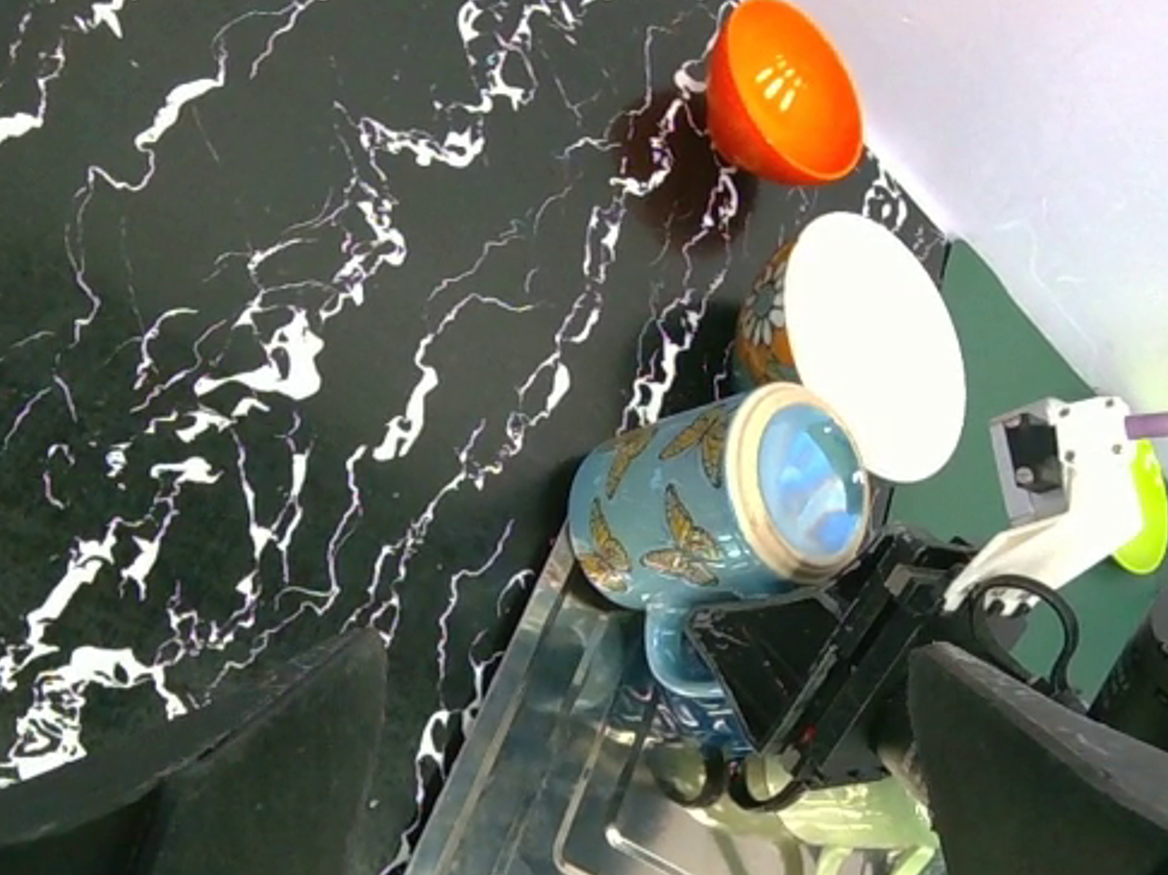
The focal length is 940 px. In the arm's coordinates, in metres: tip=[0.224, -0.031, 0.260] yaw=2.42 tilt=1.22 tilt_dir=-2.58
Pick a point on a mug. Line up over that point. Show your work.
Mug: pixel (739, 496)
Spot straight below the gripper: (235, 728)
Offset right in the picture ≈ 0.138 m
Offset up in the picture ≈ 0.087 m
Picture right, in the arm's axes = (cos(yaw), sin(yaw)) = (cos(2.42), sin(2.42)) = (-0.751, 0.661)
Picture up, in the arm's axes = (-sin(yaw), cos(yaw)) = (-0.661, -0.751)
Move = offset right × picture right + offset up × picture up = 0.138 × (-0.751, 0.661) + 0.087 × (-0.661, -0.751) = (-0.161, 0.026) m
New position = tip + move = (0.224, -0.031) + (-0.161, 0.026) = (0.063, -0.005) m
Distance to move = √((-0.161)² + 0.026²) = 0.163 m
Already lined up (within 0.02 m)? 0.163 ≥ 0.02, so no
